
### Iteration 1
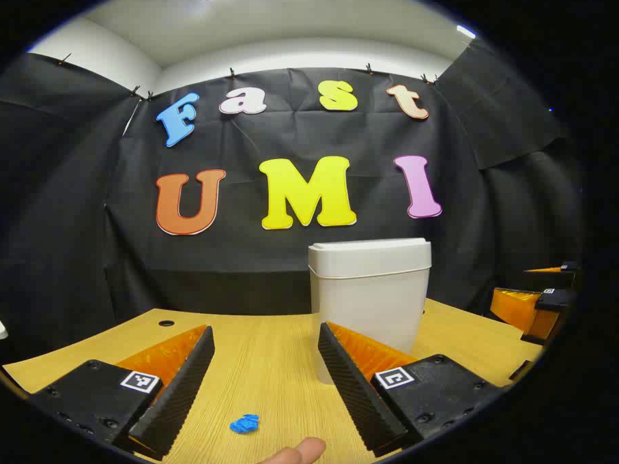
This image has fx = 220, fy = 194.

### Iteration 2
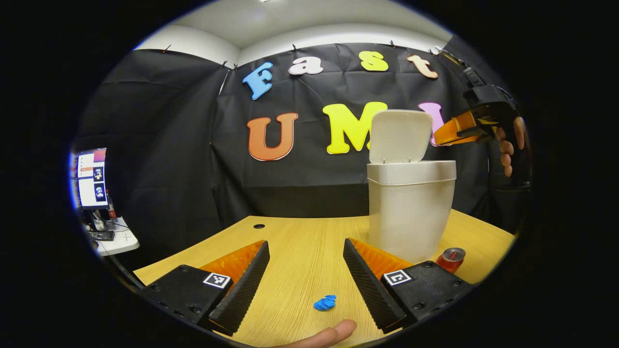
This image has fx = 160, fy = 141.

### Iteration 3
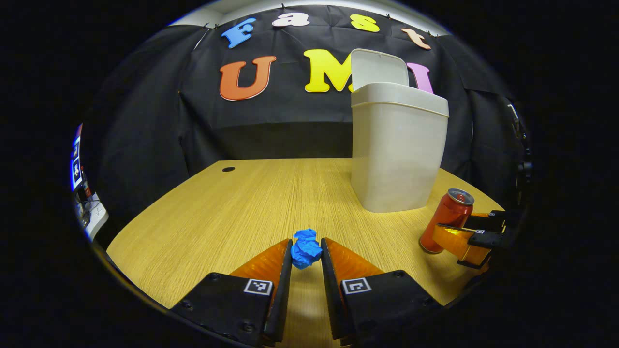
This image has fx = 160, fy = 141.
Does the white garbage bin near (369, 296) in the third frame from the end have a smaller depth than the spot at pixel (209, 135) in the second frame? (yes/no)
yes
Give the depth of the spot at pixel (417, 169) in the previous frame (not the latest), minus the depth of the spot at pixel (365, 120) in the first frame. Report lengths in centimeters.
-65.1
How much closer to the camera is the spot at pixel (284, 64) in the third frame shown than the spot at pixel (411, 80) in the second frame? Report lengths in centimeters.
9.1
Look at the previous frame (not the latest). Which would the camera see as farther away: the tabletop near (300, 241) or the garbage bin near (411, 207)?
tabletop
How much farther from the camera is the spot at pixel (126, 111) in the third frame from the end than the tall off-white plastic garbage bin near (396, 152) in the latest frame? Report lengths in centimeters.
42.0
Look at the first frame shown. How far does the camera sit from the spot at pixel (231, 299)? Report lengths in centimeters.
67.8
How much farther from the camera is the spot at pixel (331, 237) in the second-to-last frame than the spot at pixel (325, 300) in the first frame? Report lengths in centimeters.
19.7
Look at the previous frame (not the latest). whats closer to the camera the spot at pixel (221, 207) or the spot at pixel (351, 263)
spot at pixel (351, 263)
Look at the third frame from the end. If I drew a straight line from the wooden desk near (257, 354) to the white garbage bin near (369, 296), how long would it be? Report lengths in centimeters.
30.2
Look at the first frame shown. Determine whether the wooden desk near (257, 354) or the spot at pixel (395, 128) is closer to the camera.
wooden desk near (257, 354)
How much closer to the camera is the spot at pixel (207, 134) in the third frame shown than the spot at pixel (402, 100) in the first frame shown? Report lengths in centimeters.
23.1
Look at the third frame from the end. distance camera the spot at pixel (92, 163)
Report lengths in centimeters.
51.4
